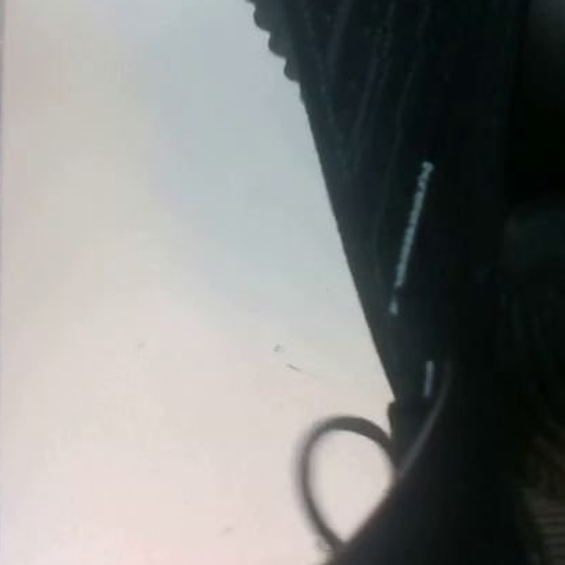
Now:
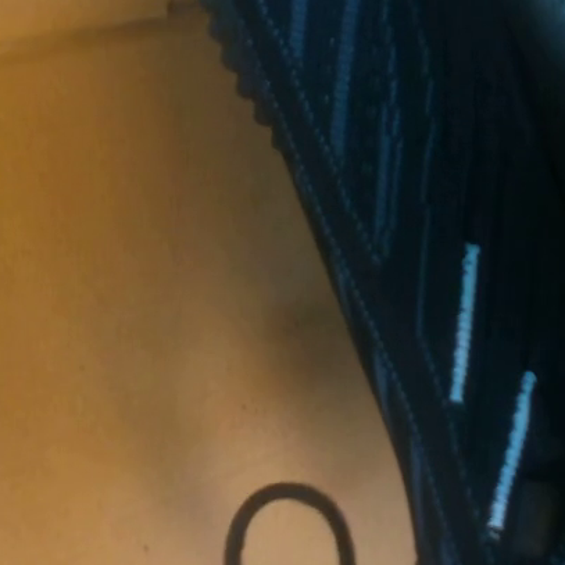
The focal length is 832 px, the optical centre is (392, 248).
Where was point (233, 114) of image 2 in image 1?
out of view
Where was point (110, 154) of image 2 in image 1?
out of view
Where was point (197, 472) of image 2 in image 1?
out of view
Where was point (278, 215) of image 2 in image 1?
out of view
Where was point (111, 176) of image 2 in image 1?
out of view
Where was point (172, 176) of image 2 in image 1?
out of view
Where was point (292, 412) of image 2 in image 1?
out of view
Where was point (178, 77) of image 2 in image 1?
out of view
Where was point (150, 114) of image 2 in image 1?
out of view
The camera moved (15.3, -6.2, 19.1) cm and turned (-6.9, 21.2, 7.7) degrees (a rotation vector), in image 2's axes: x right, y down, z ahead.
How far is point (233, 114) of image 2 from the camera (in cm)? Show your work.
In image 1: out of view, so can't triangulate
Estimated depth ≈ 28.2 cm
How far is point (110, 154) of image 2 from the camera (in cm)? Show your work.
In image 1: out of view, so can't triangulate
Estimated depth ≈ 26.6 cm
